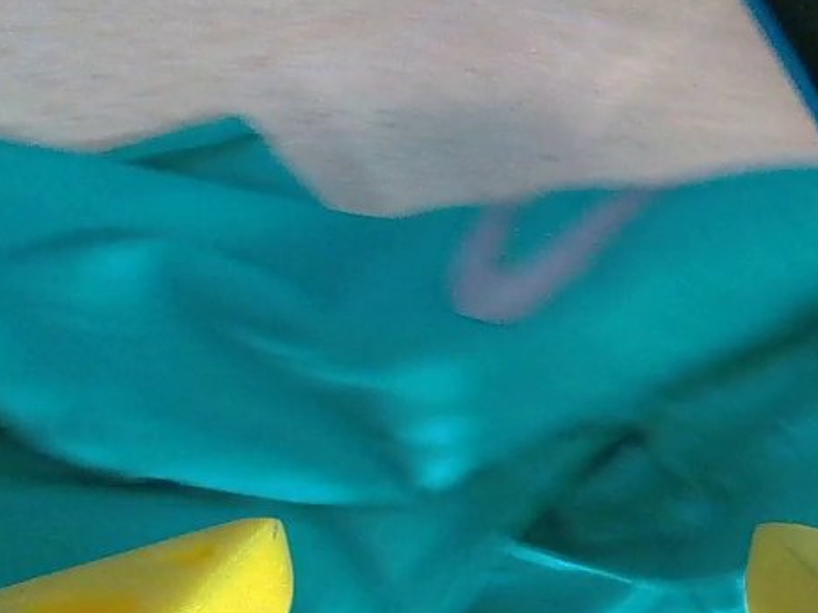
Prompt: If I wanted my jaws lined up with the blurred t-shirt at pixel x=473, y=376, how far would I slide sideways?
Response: left: 10 mm

